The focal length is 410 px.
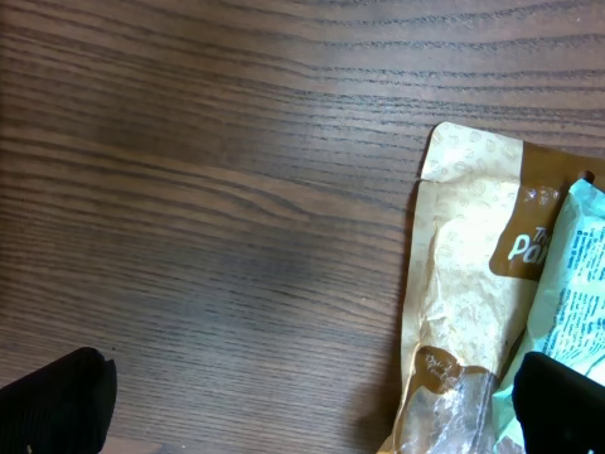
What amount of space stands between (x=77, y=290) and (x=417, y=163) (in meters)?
0.177

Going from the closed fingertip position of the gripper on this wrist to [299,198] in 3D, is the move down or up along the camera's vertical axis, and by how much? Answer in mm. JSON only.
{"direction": "up", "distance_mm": 47}

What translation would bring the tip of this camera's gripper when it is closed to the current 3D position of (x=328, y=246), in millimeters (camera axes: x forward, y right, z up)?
(106, 13, 24)

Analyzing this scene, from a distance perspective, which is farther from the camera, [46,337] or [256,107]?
[46,337]

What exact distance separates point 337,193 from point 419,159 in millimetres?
41

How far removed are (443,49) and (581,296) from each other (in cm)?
12.3

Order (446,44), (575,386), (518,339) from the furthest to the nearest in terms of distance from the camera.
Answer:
(518,339), (446,44), (575,386)

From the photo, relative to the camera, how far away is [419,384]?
19.7 centimetres

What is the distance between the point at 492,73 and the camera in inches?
7.15

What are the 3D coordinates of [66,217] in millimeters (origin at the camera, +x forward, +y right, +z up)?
(191, -111, 4)

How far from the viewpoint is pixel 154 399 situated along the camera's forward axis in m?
0.222

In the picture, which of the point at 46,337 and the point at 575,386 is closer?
the point at 575,386

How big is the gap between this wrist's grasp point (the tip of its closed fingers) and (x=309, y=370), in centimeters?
13.3

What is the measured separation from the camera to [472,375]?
19.4 centimetres

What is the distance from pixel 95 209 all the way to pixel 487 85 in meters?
0.189

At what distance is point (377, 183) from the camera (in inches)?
7.60

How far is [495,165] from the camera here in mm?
189

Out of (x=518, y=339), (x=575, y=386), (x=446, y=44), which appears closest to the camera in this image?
(x=575, y=386)

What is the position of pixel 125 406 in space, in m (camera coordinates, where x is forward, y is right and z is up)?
(0.223, -0.097, -0.099)

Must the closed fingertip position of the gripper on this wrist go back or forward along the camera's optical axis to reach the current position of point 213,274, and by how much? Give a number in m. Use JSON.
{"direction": "forward", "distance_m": 0.107}

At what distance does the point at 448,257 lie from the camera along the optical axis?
7.47 inches

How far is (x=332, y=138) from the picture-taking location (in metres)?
0.186

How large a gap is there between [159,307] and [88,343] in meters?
0.044

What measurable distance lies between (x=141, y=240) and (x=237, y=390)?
0.096 m

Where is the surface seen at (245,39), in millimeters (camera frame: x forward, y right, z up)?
(173, -24, 79)

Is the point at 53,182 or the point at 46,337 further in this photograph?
the point at 46,337

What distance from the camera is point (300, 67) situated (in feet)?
0.582
